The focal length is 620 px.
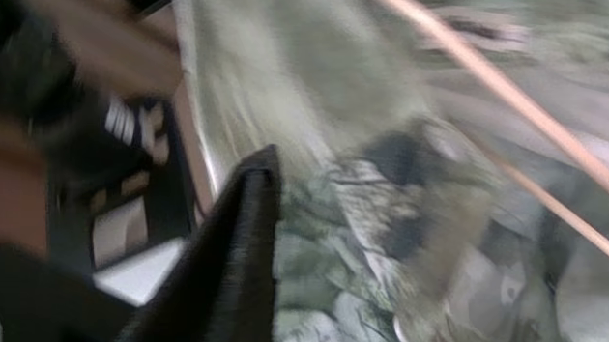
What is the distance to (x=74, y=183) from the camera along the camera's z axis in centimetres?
67.3

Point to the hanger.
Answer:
(481, 63)

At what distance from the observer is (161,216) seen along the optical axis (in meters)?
0.61

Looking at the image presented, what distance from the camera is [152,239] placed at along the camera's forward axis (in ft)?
1.95

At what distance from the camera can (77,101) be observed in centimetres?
61.5

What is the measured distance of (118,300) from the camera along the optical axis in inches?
16.66

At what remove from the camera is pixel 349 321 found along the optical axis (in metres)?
0.41
